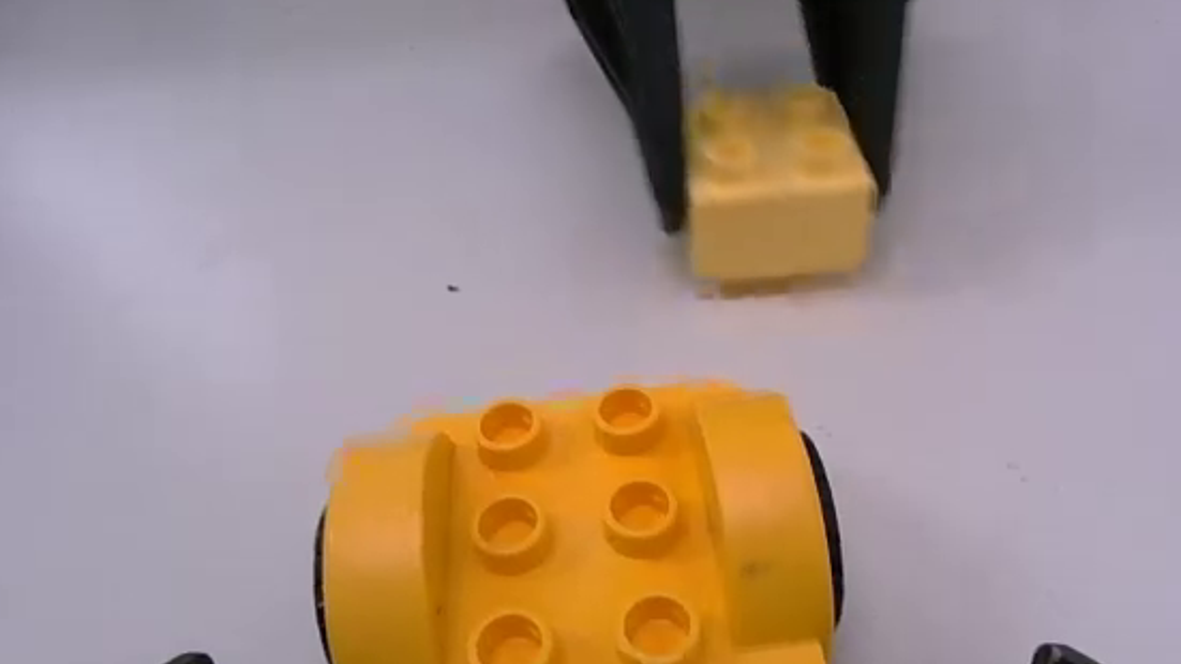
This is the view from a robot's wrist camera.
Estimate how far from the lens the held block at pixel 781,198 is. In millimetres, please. Approx. 149 mm.
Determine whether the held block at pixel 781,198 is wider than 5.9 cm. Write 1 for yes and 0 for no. 0
